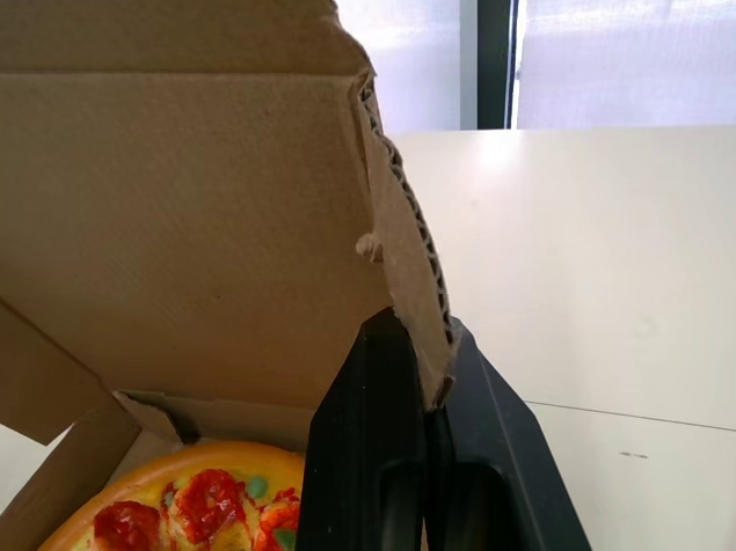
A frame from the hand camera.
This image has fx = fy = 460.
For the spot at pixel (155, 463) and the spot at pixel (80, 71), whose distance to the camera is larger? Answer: Checking the spot at pixel (155, 463) against the spot at pixel (80, 71), the farther from the camera turns out to be the spot at pixel (155, 463).
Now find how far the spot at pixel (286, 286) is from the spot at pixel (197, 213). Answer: The estimated distance from the spot at pixel (286, 286) to the spot at pixel (197, 213) is 3.0 centimeters.
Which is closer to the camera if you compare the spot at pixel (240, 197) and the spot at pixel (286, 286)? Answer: Between the spot at pixel (240, 197) and the spot at pixel (286, 286), the one that comes first in depth is the spot at pixel (240, 197).
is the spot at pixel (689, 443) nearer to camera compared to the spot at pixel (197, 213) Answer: no
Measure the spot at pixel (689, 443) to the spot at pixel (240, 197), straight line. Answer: Straight-line distance, the spot at pixel (689, 443) to the spot at pixel (240, 197): 25.0 centimeters.
